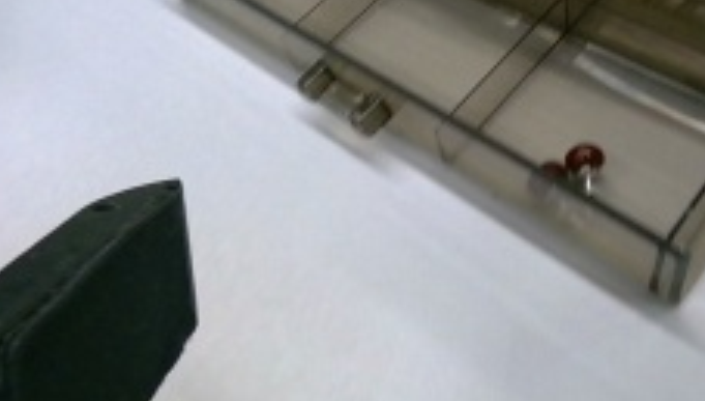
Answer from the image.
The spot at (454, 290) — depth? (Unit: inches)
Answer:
That's 7.4 in.
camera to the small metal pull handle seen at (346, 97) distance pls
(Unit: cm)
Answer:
21.5 cm or so.
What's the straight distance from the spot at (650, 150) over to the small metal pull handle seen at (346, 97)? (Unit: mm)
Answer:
Roughly 95 mm.
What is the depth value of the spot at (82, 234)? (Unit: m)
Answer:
0.080 m from the camera.
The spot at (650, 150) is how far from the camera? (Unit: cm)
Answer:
I'd say 19.3 cm.
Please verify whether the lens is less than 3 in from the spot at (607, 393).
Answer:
No.
